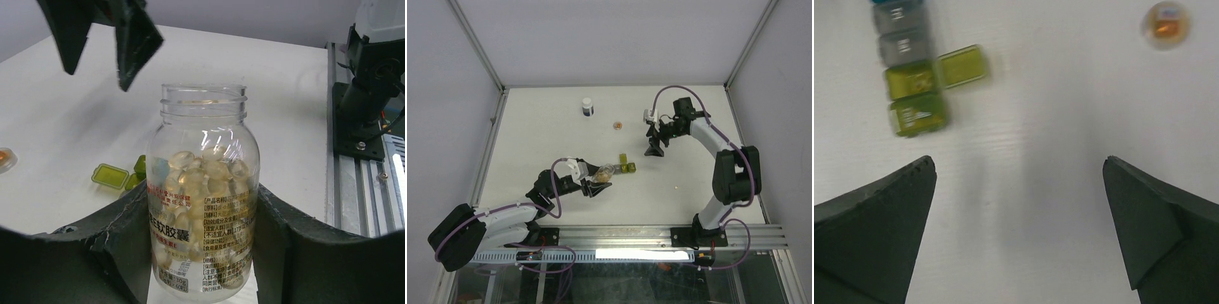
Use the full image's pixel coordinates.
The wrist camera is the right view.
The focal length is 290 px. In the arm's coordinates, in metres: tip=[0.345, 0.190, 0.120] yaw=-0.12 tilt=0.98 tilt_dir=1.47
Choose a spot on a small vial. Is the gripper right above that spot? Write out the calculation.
Small vial: pixel (1166, 23)
Going straight down, the gripper lands at: (1023, 161)
Gap right in the image: about 0.120 m
Gap up in the image: about 0.116 m
Image right, in the arm's axes = (cos(yaw), sin(yaw)) = (cos(-0.12), sin(-0.12)) = (0.993, -0.120)
Image up, in the arm's axes = (-sin(yaw), cos(yaw)) = (0.120, 0.993)
Move = gap right * image right + gap up * image up = 0.120 * (0.993, -0.120) + 0.116 * (0.120, 0.993) = (0.133, 0.101) m
Target = tip + move = (0.345, 0.190) + (0.133, 0.101) = (0.478, 0.291) m
Length of the move = sqrt(0.133^2 + 0.101^2) = 0.167 m
Lined up (within 0.02 m)? 0.167 >= 0.02, so no
